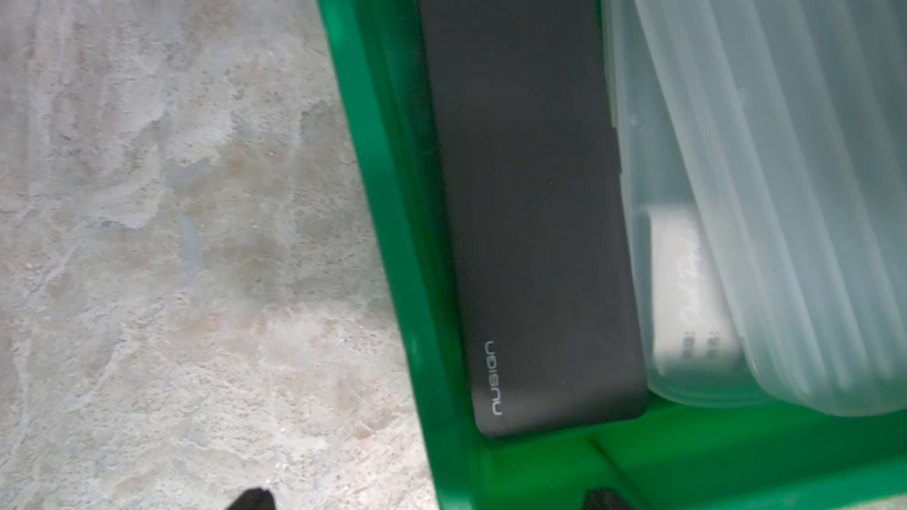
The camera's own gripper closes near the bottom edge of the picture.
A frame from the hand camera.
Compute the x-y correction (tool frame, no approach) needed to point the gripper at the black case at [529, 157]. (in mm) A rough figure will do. right: 40, up: 60
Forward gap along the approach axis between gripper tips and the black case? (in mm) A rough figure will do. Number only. 96
